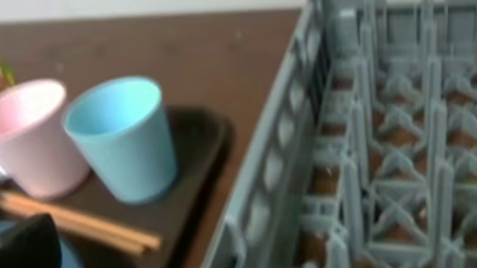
Let's figure out how wide the light-blue cup located at x=115, y=117 is.

2.6 in

How far is the light-blue cup located at x=115, y=117 from where the picture was taken?

15.1 in

Let me know the length of the light-blue cup located at x=115, y=117.

4.1 in

